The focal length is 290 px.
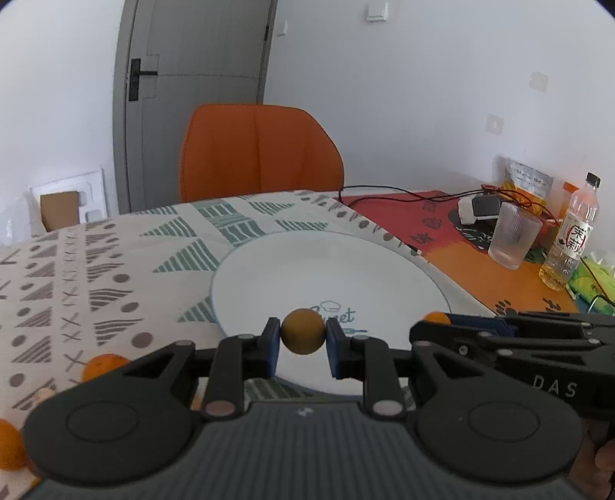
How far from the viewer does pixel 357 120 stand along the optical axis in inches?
40.04

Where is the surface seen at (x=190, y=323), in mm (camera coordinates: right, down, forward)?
(-96, 55, 220)

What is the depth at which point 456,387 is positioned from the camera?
6.1 centimetres

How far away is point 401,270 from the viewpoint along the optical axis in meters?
0.285

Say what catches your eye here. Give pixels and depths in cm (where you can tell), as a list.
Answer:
- ribbed glass (513, 240)
- grey door (191, 77): 121.4 cm
- drink bottle (572, 234)
- white plate (330, 265): 29.9 cm
- small brownish-yellow round fruit (302, 330): 13.4 cm
- orange chair (261, 153): 73.3 cm

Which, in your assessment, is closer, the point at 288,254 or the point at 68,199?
the point at 288,254

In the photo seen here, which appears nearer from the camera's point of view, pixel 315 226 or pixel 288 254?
pixel 288 254

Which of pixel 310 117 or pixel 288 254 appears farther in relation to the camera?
pixel 310 117

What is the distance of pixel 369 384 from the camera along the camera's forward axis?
0.232ft

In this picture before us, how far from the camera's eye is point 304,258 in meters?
0.294

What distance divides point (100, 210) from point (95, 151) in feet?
1.053

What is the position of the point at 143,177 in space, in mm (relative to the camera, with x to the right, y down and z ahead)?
(-881, -431, 1338)

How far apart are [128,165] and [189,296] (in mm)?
1406

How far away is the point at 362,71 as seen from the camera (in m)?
0.921

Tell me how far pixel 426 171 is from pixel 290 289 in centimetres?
76.4

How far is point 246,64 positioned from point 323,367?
1679mm

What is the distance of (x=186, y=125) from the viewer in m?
1.344

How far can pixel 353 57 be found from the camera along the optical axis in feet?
3.058
